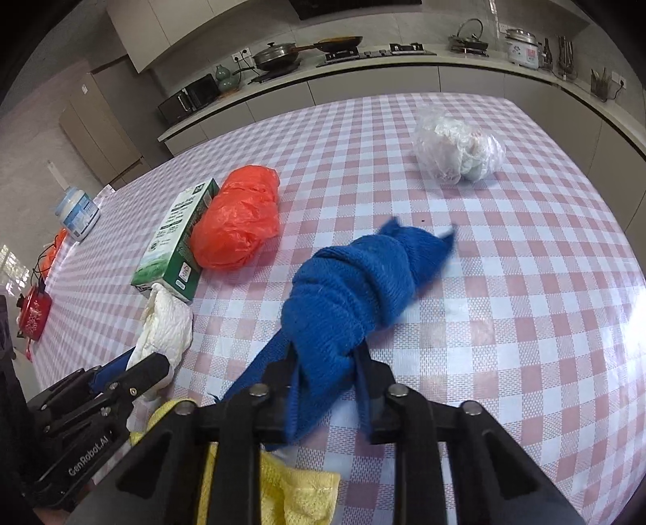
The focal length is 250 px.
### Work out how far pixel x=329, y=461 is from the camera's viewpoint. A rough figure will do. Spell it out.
One hundred millimetres

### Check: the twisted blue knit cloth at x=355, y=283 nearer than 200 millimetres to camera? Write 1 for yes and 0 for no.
1

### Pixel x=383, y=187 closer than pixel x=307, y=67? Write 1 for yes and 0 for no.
1

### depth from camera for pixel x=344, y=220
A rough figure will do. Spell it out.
One hundred eighty-eight millimetres

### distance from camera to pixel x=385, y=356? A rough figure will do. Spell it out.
One hundred twenty-four millimetres

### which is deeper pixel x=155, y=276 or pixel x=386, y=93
Pixel x=386, y=93

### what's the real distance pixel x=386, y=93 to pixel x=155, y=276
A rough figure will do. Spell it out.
One thousand five hundred twenty-nine millimetres

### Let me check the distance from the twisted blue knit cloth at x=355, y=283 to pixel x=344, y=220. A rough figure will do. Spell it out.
Ninety-two millimetres

